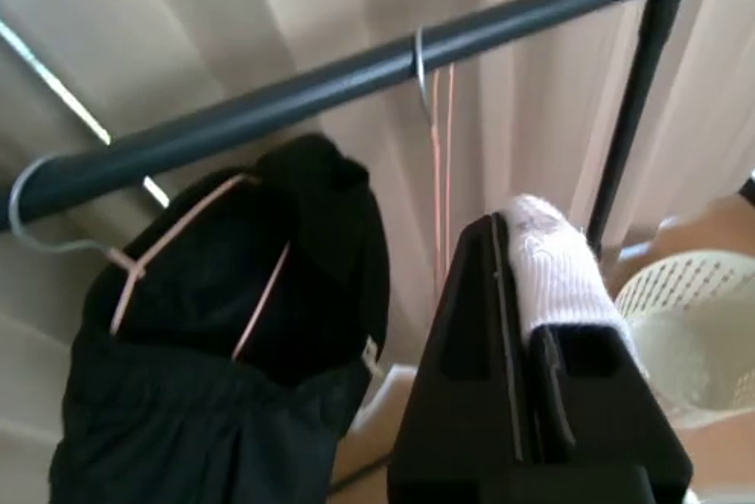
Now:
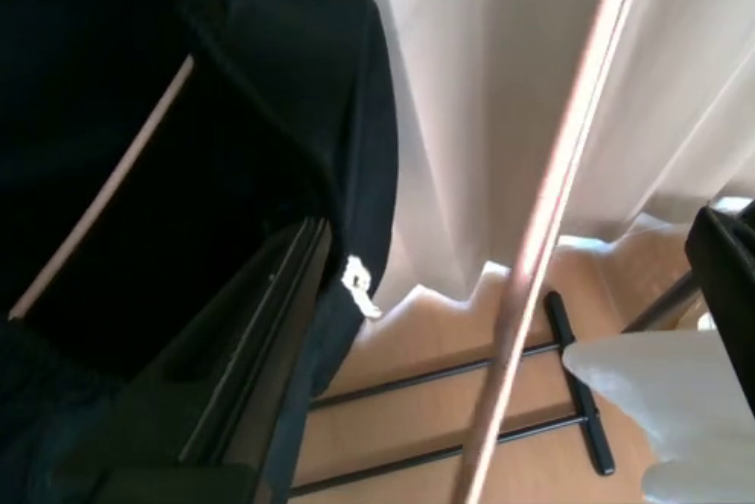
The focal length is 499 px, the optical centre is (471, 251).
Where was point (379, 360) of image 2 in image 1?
[373, 439]
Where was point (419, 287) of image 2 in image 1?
[393, 368]
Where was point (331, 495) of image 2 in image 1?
out of view
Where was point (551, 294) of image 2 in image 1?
hidden
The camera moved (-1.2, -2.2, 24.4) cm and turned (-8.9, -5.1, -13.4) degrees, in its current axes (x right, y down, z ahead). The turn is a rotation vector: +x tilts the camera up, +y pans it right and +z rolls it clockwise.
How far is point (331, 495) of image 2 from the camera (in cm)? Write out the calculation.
Match in image 1: out of view, so can't triangulate
Depth ≈ 101.9 cm
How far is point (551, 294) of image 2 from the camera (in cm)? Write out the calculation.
Match in image 1: hidden, so can't triangulate
Depth ≈ 117.5 cm
